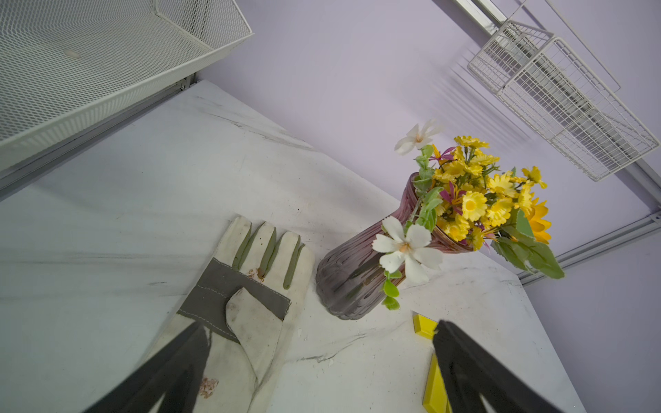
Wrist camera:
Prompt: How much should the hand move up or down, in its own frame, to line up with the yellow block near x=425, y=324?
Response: Down by 292 mm

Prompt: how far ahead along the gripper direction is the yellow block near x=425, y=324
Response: 225 mm

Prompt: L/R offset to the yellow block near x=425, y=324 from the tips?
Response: Right by 185 mm

